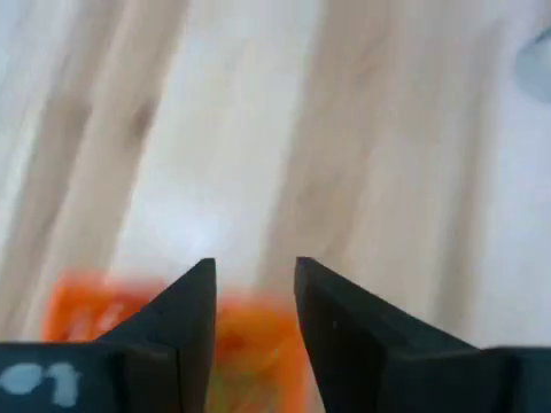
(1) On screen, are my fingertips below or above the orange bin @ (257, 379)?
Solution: Above.
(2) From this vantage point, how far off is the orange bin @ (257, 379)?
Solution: 7.5 inches.
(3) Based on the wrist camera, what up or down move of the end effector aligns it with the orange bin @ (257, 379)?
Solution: Down by 3.6 inches.
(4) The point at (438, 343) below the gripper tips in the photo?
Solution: Yes.
